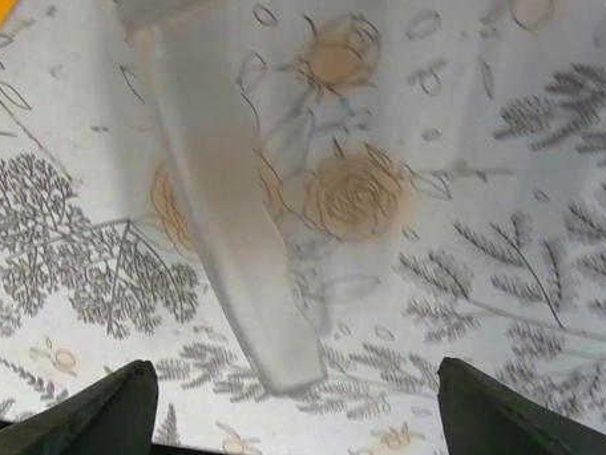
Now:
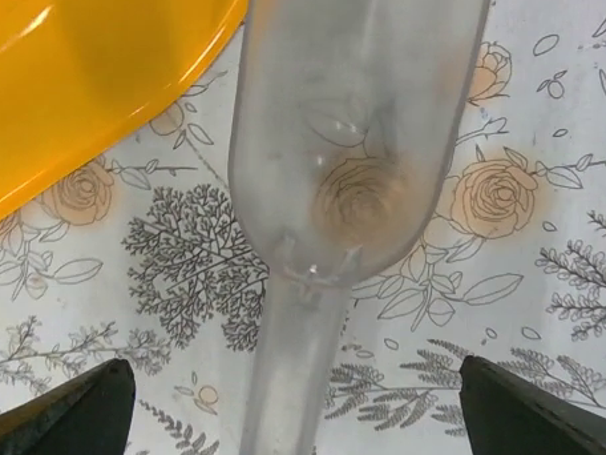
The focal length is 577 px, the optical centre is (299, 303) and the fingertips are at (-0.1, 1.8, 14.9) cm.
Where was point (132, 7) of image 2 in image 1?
out of view
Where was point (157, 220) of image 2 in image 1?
out of view
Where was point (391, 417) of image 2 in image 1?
[245, 392]
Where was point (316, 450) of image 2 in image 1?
[175, 412]
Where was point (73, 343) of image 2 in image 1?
out of view
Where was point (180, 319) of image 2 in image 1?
[25, 289]
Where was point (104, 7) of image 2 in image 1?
out of view
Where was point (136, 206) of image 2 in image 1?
out of view
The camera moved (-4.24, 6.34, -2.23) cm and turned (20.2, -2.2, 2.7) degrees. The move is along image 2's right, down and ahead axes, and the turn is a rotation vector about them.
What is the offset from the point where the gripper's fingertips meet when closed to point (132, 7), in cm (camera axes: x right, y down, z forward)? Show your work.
Match in image 1: out of view, so can't triangulate
Depth ~ 16.5 cm
Right of the camera = (x - centre x) * depth / focal length = (132 - 299) * 16.5 / 577 = -4.8 cm
Down from the camera = (y - centre y) * depth / focal length = (7 - 303) * 16.5 / 577 = -8.5 cm
From the fingertips = (right, down, depth) - fingertips = (-4.8, -8.5, 16.5) - (-0.1, 1.8, 14.9) = (-4.7, -10.3, 1.6) cm
Is that point where the fingertips would close? no
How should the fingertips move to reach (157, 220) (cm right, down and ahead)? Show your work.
Match in image 1: out of view, so can't triangulate
Depth ~ 20.8 cm
Right of the camera = (x - centre x) * depth / focal length = (157 - 299) * 20.8 / 577 = -5.1 cm
Down from the camera = (y - centre y) * depth / focal length = (220 - 303) * 20.8 / 577 = -3.0 cm
From the fingertips = (right, down, depth) - fingertips = (-5.1, -3.0, 20.8) - (-0.1, 1.8, 14.9) = (-5.0, -4.8, 5.9) cm
Is that point where the fingertips would close? no
